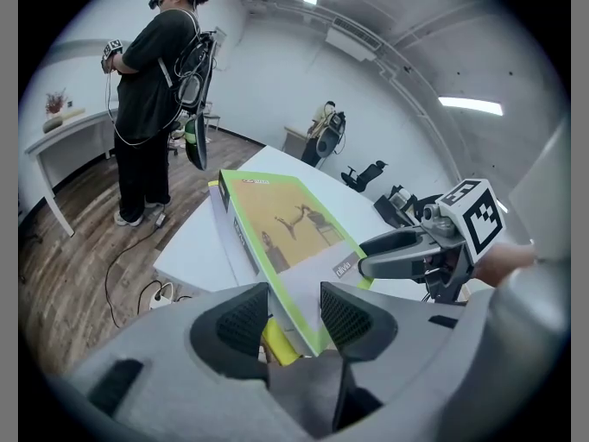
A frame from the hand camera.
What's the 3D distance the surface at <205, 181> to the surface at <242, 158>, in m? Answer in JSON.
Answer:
{"answer_m": 1.05}
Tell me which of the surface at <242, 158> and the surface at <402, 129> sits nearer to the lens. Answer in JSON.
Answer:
{"answer": "surface at <242, 158>"}
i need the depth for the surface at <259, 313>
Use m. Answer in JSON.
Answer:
{"answer_m": 0.08}
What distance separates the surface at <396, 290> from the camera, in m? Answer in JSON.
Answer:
{"answer_m": 0.25}
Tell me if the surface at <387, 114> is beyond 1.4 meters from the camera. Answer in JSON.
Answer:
{"answer": true}
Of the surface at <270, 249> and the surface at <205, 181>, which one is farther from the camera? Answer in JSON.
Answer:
{"answer": "surface at <205, 181>"}
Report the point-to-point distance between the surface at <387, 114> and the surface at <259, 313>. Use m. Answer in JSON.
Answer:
{"answer_m": 4.26}
